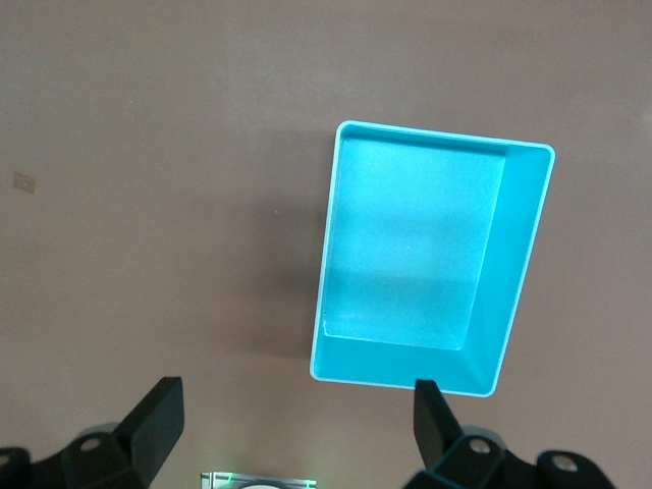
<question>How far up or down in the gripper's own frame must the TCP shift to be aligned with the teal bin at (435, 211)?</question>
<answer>Up: 0.063 meters.</answer>
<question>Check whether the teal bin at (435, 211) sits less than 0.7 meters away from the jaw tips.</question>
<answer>Yes.</answer>
